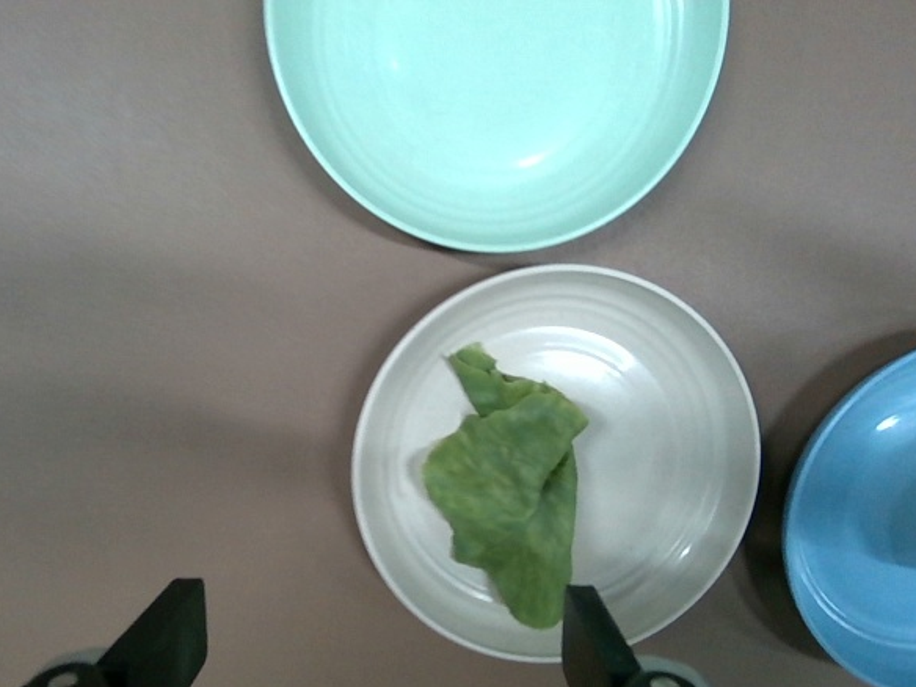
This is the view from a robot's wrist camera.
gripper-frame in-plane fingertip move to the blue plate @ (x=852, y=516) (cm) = 24.1 to the right, 2.4 down
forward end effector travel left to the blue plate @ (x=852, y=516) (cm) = 15.9
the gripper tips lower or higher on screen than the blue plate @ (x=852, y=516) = lower
